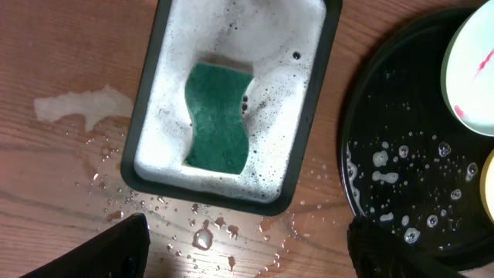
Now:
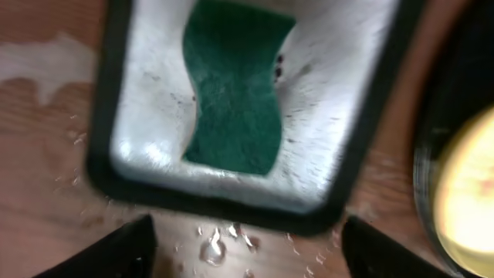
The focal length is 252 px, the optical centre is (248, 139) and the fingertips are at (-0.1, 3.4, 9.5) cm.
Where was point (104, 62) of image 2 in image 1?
[136, 103]
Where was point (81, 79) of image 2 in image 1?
[116, 114]
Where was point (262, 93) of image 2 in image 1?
[234, 120]
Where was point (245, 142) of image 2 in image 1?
[224, 150]
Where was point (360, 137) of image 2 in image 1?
[300, 148]
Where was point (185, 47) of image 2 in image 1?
[186, 93]
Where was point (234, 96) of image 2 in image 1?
[217, 121]
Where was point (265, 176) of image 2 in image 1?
[238, 176]
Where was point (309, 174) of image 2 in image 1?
[269, 174]
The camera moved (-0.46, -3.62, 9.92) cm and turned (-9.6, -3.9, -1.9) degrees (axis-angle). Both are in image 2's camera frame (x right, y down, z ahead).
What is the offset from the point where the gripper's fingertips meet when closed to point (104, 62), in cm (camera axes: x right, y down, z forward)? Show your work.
Match in image 1: (136, 103)
Lens distortion: small
With the camera's turn undone = (136, 103) rotated by (9.6, 3.9, 1.9) degrees = (154, 57)
Disparity in x = 154 - 104 = 50 px
Pixels from centre = 154 - 248 = -94 px
Depth = (focal length × move right - pixels from centre × move ahead) / disparity = (252 × (-0.46) - (-94) × 9.92) / 50 = (-115.92 - (-932.48)) / 50 = 816.56 / 50 = 16.3 cm
Right of the camera ≈ -9.5 cm
Down from the camera ≈ -5.0 cm
From the fingertips = (right, down, depth) - fingertips = (-9.5, -5.0, 16.3) - (-0.1, 3.4, 9.5) = (-9.4, -8.4, 6.8) cm
Is that point where the fingertips would close? no
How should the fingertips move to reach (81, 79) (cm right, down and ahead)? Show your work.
Match in image 1: (116, 114)
Lens distortion: small
With the camera's turn undone = (116, 114) rotated by (9.6, 3.9, 1.9) degrees = (135, 68)
Disparity in x = 135 - 81 = 54 px
Pixels from centre = 135 - 248 = -113 px
Depth = (focal length × move right - pixels from centre × move ahead) / disparity = (252 × (-0.46) - (-113) × 9.92) / 54 = (-115.92 - (-1120.96)) / 54 = 1005.04 / 54 = 18.6 cm
Right of the camera ≈ -12.6 cm
Down from the camera ≈ -4.4 cm
From the fingertips = (right, down, depth) - fingertips = (-12.6, -4.4, 18.6) - (-0.1, 3.4, 9.5) = (-12.5, -7.8, 9.1) cm
Is that point where the fingertips would close? no
